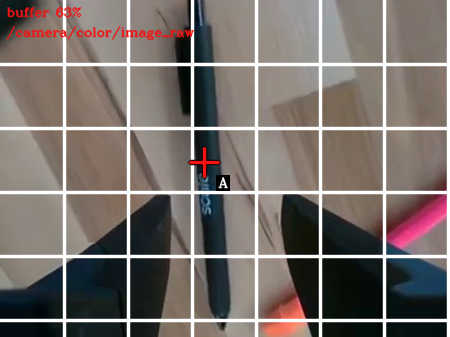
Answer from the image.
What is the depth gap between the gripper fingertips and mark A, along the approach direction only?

~4.3 cm

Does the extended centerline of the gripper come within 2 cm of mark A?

yes

